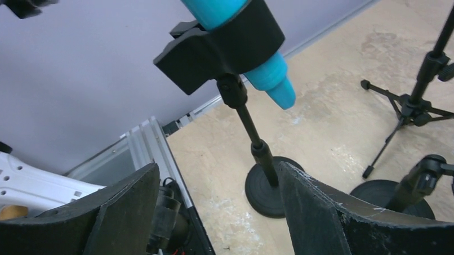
To line up with the small stand at 256,143, does the gripper go right or left?
Answer:
right
Do the gripper's fingertips sit within 4 cm of the black clip at 224,45, measured in a straight line? (yes/no)
Answer:
no
The black clip at 224,45 is the target. Does the small stand at 256,143 need to go farther from the camera or closer to it to reach it? Answer with one word.
Answer:
closer
